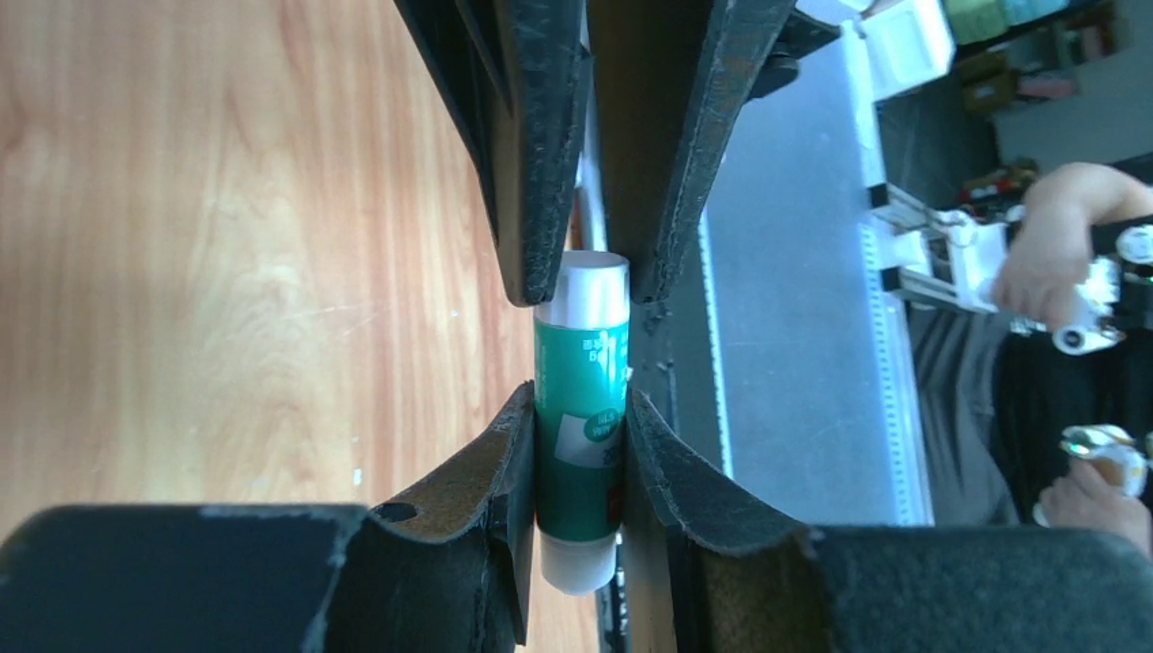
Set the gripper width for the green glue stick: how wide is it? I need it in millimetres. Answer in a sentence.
The green glue stick is approximately 17 millimeters in width.
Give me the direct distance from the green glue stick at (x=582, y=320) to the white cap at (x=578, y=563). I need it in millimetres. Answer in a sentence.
As the crow flies, the green glue stick at (x=582, y=320) to the white cap at (x=578, y=563) is 54 millimeters.
